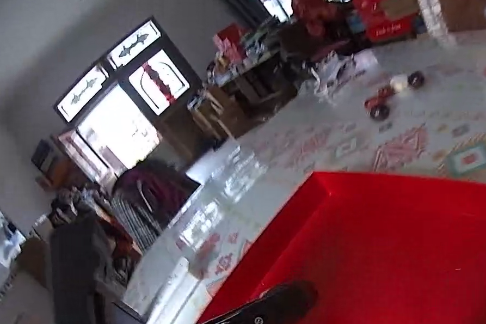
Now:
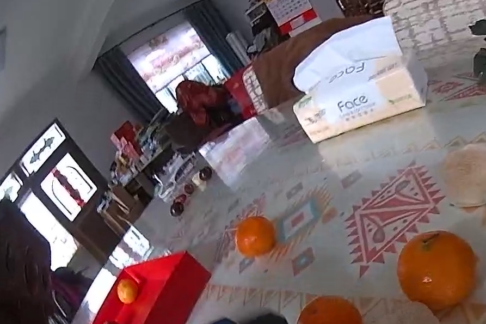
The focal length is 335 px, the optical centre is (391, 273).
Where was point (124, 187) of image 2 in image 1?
[221, 87]
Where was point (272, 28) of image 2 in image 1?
out of view
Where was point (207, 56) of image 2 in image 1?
out of view
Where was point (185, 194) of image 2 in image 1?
[381, 98]
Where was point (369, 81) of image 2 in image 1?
out of view
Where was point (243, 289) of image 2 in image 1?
out of view
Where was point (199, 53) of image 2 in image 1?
out of view
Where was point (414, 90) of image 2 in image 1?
out of view
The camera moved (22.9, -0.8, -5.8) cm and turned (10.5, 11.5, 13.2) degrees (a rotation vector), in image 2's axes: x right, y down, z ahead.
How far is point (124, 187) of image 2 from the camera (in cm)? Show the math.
In image 1: (221, 87)
Lens distortion: too large to triangulate
Depth ≈ 325.1 cm
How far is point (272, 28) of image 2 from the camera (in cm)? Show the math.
In image 1: out of view, so can't triangulate
Depth ≈ 210.9 cm
